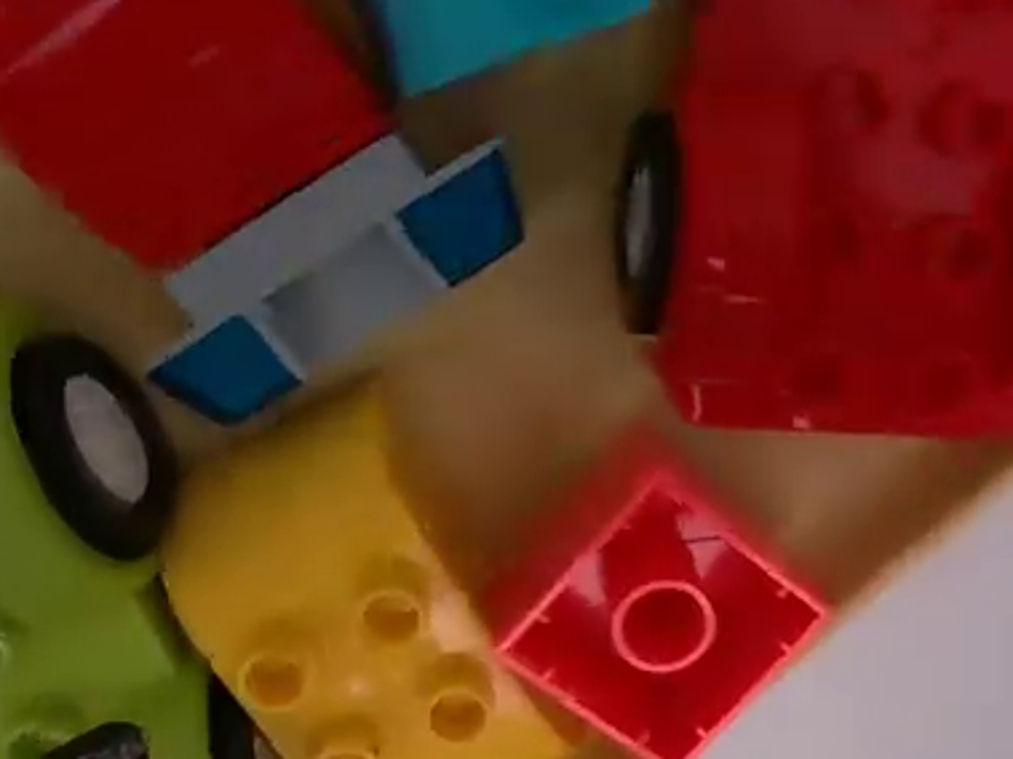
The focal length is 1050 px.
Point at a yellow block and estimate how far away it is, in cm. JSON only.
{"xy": [308, 586], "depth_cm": 13.2}
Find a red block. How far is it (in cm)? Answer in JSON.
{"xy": [148, 65], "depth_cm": 10.7}
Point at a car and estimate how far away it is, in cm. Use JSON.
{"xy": [880, 215], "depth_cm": 12.4}
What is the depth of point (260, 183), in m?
0.119
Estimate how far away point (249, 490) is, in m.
0.134
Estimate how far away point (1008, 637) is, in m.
0.174
